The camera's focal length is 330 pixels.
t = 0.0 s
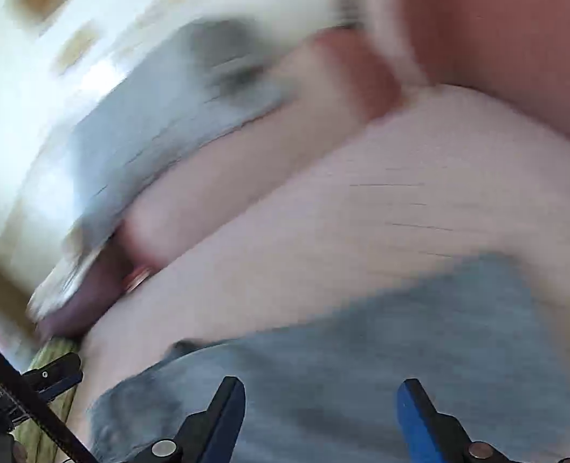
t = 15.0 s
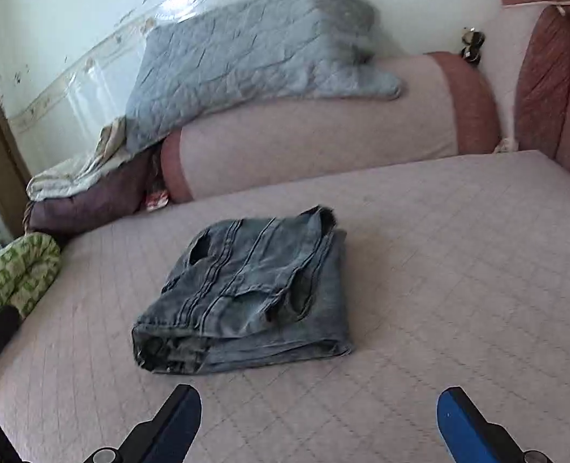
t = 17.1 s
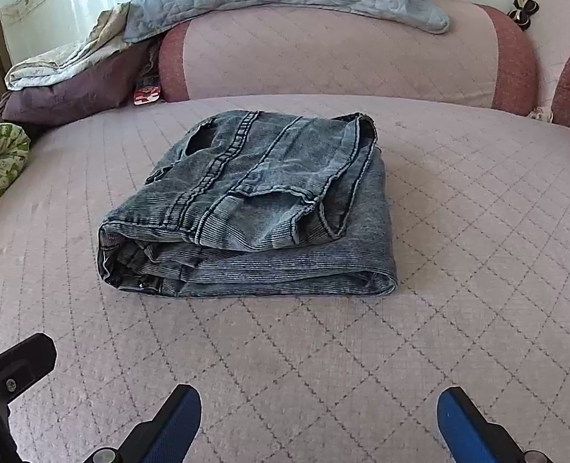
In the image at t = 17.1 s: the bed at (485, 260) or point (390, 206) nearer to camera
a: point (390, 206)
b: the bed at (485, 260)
b: the bed at (485, 260)
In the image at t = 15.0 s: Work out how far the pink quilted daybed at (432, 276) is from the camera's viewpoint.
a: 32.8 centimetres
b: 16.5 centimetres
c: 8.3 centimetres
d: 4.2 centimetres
a: 32.8 centimetres
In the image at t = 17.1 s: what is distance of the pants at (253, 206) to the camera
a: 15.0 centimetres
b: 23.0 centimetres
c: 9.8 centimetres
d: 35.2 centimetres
b: 23.0 centimetres
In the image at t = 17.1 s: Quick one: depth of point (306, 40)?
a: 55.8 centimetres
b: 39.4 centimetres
a: 55.8 centimetres
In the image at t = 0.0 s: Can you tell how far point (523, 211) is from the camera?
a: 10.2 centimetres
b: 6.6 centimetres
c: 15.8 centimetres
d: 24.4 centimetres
d: 24.4 centimetres
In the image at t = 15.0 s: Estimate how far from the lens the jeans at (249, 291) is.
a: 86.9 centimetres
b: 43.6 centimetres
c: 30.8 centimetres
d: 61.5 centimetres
c: 30.8 centimetres
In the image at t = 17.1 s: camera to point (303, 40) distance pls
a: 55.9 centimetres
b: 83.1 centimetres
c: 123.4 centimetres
a: 55.9 centimetres
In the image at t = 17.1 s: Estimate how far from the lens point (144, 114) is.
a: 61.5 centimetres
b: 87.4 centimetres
a: 61.5 centimetres
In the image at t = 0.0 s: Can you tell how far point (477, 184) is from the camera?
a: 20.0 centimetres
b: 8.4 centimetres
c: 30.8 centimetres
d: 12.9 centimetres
c: 30.8 centimetres
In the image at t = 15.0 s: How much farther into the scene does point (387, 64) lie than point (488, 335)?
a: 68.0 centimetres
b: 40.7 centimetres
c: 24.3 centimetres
b: 40.7 centimetres
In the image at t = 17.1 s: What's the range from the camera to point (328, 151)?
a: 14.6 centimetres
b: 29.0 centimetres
b: 29.0 centimetres
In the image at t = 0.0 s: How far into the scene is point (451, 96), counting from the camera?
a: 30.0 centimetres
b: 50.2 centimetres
b: 50.2 centimetres
